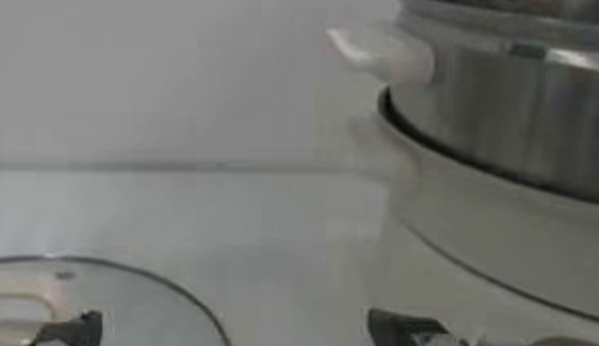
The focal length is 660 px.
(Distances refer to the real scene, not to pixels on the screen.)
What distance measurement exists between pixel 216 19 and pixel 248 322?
0.33 m

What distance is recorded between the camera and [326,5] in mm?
658

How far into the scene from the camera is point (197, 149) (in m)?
0.69

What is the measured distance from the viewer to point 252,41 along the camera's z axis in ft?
2.17

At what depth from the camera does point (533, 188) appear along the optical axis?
0.30 meters

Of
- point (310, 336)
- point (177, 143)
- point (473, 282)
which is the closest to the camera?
point (473, 282)

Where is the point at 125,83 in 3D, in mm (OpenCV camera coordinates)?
(-179, -92, 660)

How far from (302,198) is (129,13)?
0.25 metres

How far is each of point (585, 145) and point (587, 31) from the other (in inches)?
1.83

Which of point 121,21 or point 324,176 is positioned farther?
point 324,176

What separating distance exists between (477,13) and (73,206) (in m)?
0.42

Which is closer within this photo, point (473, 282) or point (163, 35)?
point (473, 282)

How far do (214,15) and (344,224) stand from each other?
24.1cm

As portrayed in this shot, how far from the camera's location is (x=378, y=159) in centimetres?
37.2

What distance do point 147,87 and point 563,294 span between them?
1.521 feet

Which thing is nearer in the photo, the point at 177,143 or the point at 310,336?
the point at 310,336

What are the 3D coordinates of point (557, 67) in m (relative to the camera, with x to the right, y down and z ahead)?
(0.103, -0.043, 0.286)

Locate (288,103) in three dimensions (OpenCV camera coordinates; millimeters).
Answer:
(-14, -72, 688)

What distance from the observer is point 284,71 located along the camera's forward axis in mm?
676

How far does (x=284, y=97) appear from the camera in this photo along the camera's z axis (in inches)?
27.00

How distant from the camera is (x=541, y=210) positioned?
0.31 m

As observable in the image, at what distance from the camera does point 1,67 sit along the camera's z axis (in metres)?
0.64

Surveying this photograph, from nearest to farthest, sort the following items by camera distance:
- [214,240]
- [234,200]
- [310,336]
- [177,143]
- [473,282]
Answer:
[473,282] → [310,336] → [214,240] → [234,200] → [177,143]
